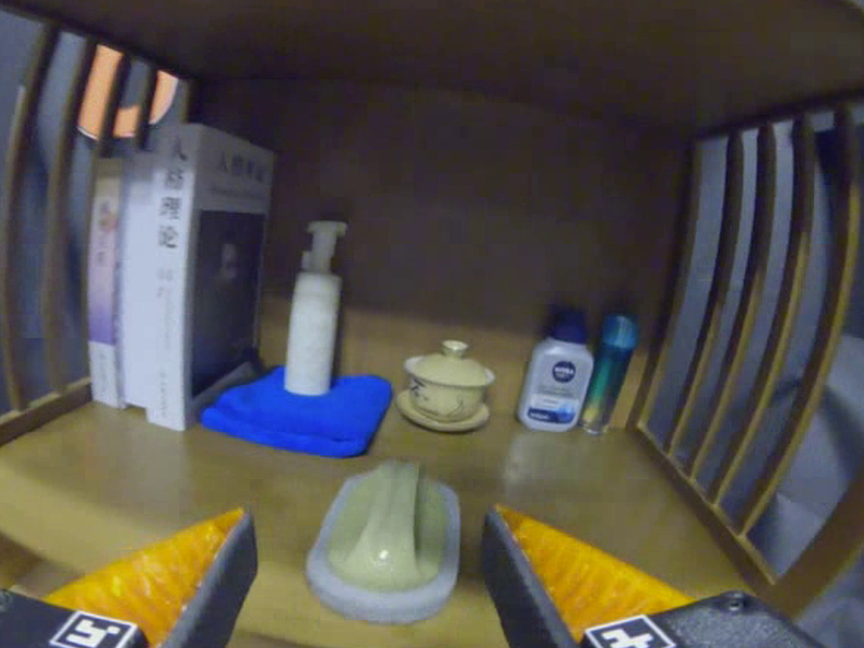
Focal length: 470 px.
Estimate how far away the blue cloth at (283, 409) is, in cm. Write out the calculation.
Real size ≈ 14.4 cm
Endpoints: (211, 404), (381, 418)
Size in the image = √((381 − 211)² + (418 − 404)²) = 171 px
Distance from the camera = focal length × real size / size in the image = 470 × 14.4 / 171 = 39.6 cm
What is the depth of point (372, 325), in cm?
48.3
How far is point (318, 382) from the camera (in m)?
0.444
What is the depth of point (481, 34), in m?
0.260
